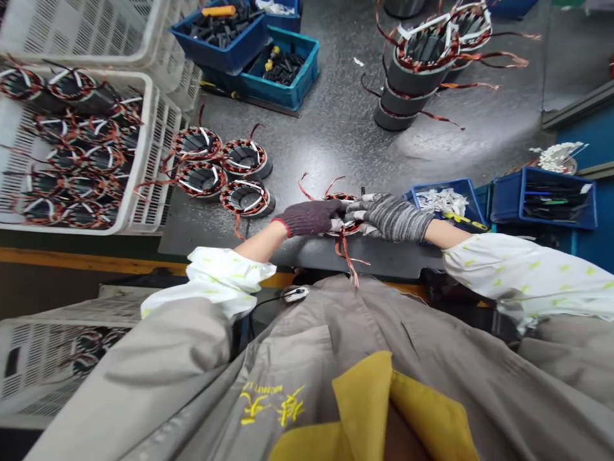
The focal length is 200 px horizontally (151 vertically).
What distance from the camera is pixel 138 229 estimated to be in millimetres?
647

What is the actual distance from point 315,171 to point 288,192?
0.110 meters

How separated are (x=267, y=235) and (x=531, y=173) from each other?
0.584m

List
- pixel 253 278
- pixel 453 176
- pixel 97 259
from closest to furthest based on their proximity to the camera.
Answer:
pixel 253 278 < pixel 453 176 < pixel 97 259

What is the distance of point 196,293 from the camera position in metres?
0.247

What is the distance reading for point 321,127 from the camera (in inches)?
22.55

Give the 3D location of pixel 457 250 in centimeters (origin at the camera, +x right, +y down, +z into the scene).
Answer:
(21.4, 3.8, 27.2)

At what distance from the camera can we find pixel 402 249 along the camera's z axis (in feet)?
1.730

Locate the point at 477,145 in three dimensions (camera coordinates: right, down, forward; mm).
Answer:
(493, -324, 549)

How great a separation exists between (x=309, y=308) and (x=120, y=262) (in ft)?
5.561

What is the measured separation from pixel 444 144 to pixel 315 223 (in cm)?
54.8

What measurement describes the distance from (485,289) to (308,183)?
48.1cm

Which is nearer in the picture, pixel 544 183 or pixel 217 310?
pixel 217 310

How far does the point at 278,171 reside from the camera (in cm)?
58.3

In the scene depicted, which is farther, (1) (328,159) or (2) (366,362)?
(1) (328,159)

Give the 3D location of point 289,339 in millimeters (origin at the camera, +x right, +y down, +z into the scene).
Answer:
(-18, 157, 223)

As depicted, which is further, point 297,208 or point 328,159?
point 328,159

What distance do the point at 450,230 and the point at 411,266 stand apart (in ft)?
0.911

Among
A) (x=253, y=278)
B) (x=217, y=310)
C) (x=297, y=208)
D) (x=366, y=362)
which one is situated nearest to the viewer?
(x=366, y=362)

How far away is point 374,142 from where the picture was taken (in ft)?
1.845

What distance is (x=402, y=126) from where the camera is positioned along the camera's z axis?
0.545 meters

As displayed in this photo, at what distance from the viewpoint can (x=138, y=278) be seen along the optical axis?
53.56 inches

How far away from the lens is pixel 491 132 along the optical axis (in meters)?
0.543
